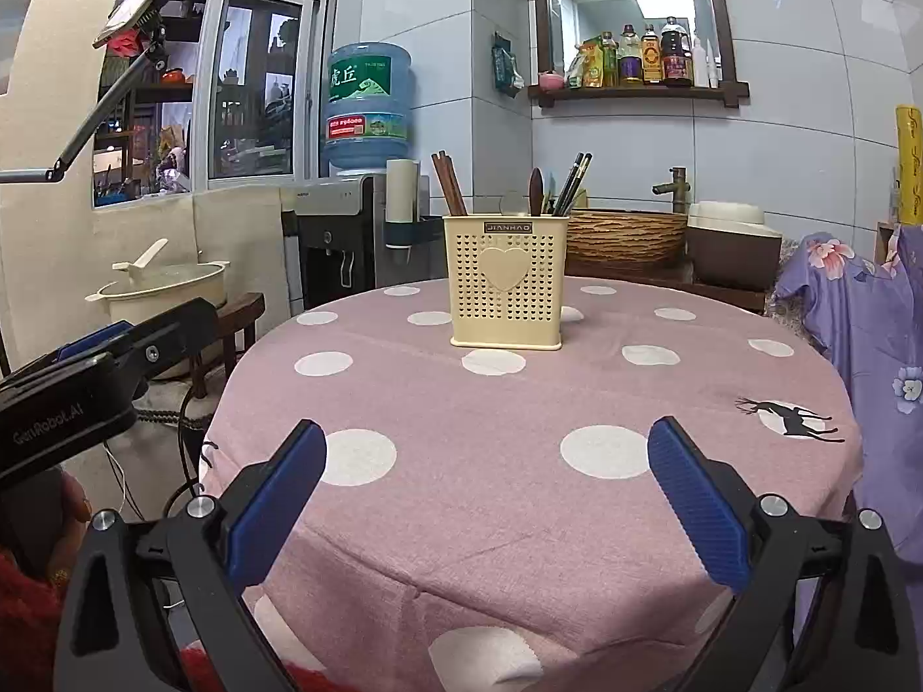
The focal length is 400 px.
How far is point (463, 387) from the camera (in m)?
0.380
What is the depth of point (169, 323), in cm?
10.7
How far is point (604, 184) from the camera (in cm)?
131.6
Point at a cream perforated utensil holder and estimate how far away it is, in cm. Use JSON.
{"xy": [505, 260], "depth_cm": 44.8}
